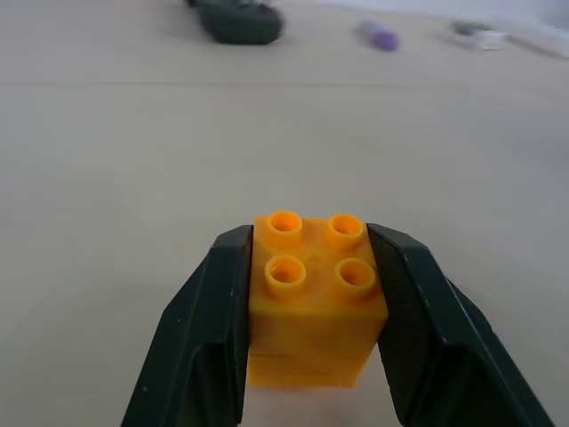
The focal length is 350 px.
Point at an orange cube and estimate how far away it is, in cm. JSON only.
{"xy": [313, 298], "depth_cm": 7.7}
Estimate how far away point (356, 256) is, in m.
0.087
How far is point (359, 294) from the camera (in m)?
0.075
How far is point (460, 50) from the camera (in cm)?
47.5
